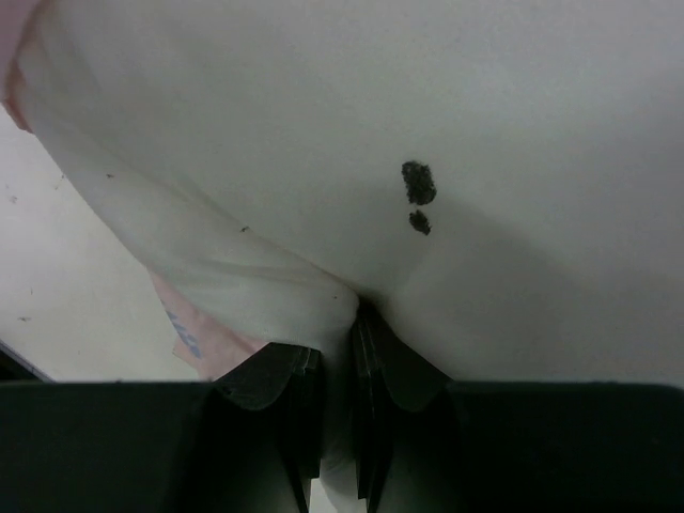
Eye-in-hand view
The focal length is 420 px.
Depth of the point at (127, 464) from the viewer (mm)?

around 29 mm

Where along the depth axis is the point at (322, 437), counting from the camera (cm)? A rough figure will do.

around 11 cm

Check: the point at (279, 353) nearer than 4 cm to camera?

no

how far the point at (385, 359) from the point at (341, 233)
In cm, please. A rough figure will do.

around 6 cm

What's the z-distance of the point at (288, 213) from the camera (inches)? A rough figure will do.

around 6 in

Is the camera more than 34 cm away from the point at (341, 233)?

no

